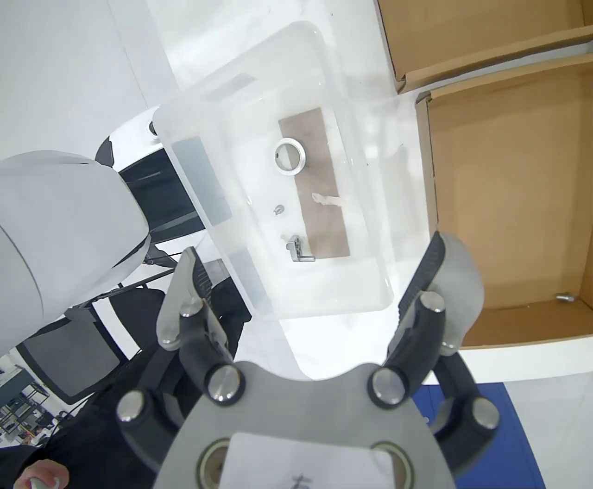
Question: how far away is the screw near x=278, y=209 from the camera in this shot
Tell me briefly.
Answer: Looks like 13.6 inches.

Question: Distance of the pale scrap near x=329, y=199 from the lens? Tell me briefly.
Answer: 12.8 inches, roughly.

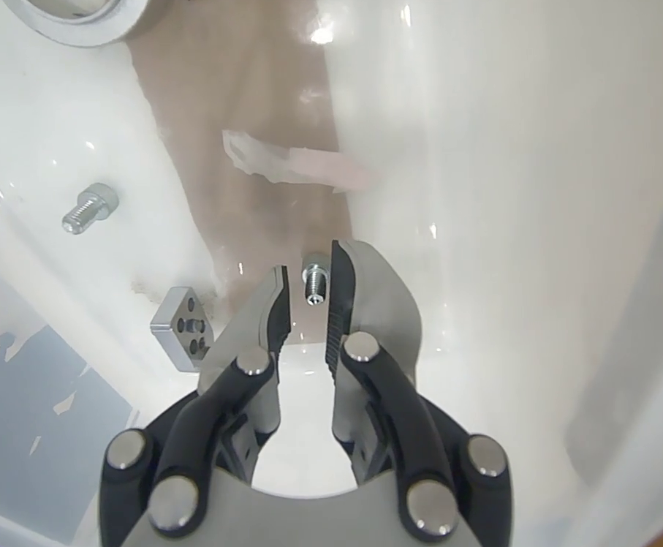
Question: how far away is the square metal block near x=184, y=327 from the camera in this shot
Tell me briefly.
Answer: Looks like 5.9 inches.

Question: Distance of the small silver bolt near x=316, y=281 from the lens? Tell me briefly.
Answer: 5.1 inches, roughly.

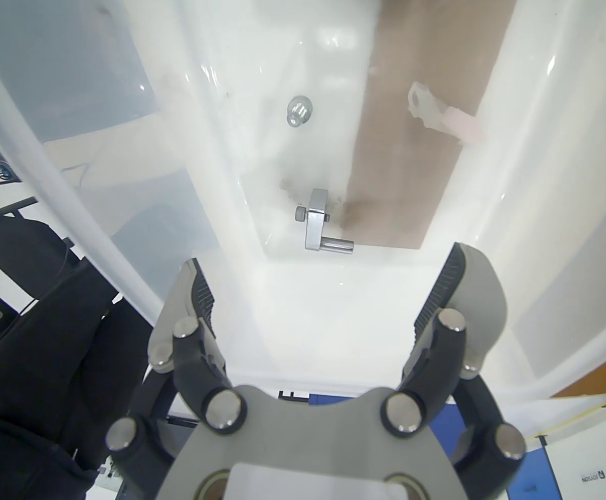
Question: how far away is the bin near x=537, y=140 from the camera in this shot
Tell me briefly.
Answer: Looks like 4.9 inches.

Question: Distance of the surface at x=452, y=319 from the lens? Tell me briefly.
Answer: 3.0 inches, roughly.

